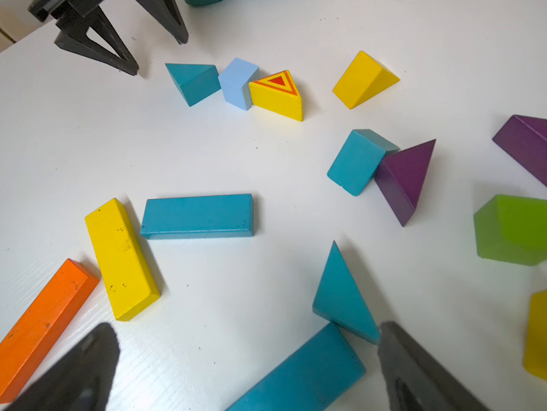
Prompt: Figure out whether the purple wedge at [404, 177] lies left or right of the hand.
Response: right

Prompt: What left-right shift would put the TCP in line with the teal cube at [358, 162] in inches?
Response: 3.4 inches right

Prompt: In the hand cam, gripper up or down to aim squarely at the plain yellow wedge at [364, 79]?
Response: up

Prompt: Is the tool tip closer to the teal bar at [198, 215] or the orange bar at [37, 330]?
Response: the teal bar

Prompt: how far forward must the claw go to be level with the purple wedge at [404, 177]
Report lengths in inches.
Response: 4.5 inches

Prompt: The green block at [519, 230] left of the gripper? True or false?
Response: false

Prompt: In which direction and by how much should the end effector translate sideways to align with the yellow bar at [121, 258] in inches?
Response: 3.8 inches left

